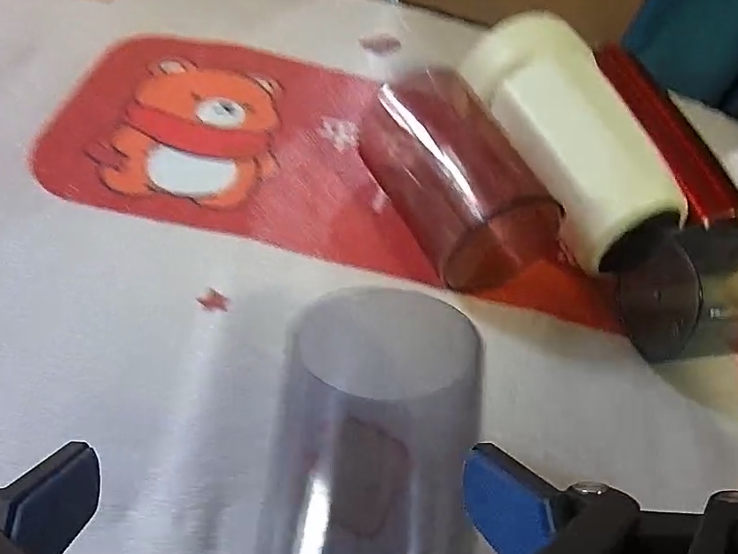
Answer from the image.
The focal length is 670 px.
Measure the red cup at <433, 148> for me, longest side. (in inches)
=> 4.2 inches
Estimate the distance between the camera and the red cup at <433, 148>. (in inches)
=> 11.2 inches
